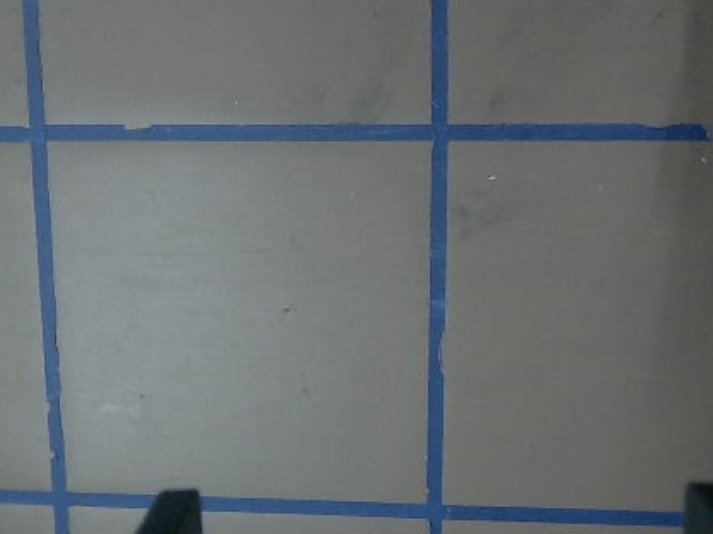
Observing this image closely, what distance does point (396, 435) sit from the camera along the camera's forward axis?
19.83 inches

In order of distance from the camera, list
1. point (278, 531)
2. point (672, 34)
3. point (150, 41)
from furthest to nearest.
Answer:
point (278, 531)
point (150, 41)
point (672, 34)

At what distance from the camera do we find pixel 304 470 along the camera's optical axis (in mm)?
515

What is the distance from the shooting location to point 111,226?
0.49 m

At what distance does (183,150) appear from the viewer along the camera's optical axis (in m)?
0.48

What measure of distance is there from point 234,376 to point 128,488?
107 mm

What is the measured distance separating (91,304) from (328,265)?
0.503 ft

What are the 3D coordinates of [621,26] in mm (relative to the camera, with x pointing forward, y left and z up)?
(436, -151, 137)

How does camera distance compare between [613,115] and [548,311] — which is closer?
[613,115]

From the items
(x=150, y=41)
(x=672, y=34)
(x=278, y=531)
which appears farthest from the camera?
(x=278, y=531)

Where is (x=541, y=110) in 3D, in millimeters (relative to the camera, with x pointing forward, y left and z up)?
(451, -108, 91)

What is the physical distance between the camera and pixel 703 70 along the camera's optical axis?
43.6 cm

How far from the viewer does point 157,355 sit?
0.51 m

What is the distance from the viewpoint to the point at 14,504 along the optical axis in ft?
1.78

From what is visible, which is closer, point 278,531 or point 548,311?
point 548,311

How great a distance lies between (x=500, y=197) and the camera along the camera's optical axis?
0.46 meters

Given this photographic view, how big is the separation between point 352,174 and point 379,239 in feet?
0.14

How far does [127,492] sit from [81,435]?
48mm

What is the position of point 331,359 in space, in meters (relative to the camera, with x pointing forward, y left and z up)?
(0.497, 0.015, -0.057)

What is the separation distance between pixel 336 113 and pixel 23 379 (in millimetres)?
267

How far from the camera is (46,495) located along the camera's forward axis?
54.0 cm

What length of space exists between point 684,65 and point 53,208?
0.39 m

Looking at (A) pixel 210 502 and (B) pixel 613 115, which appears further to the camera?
(A) pixel 210 502
